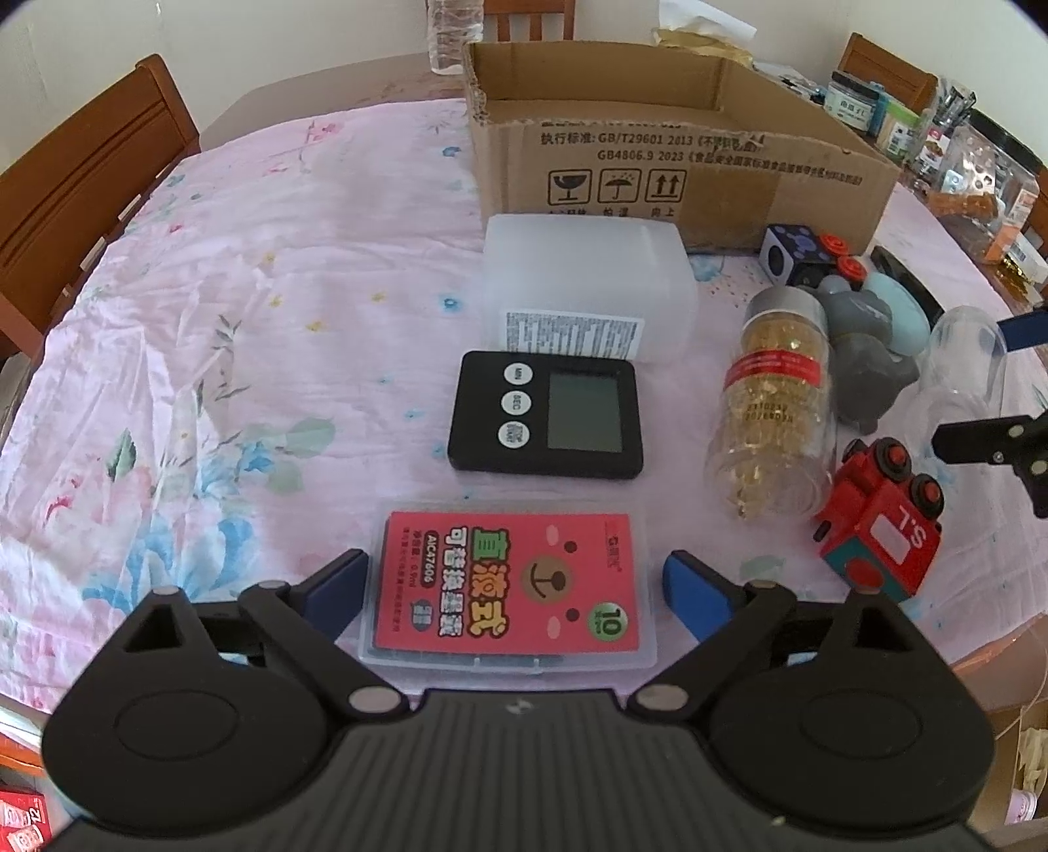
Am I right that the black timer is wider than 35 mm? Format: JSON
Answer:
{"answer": true}
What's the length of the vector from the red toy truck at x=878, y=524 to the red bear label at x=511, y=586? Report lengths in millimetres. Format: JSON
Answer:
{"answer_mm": 125}
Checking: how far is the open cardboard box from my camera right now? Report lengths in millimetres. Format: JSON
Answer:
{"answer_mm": 191}
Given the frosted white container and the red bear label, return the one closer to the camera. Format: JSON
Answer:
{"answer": "red bear label"}
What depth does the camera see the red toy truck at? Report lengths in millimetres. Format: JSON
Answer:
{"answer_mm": 131}
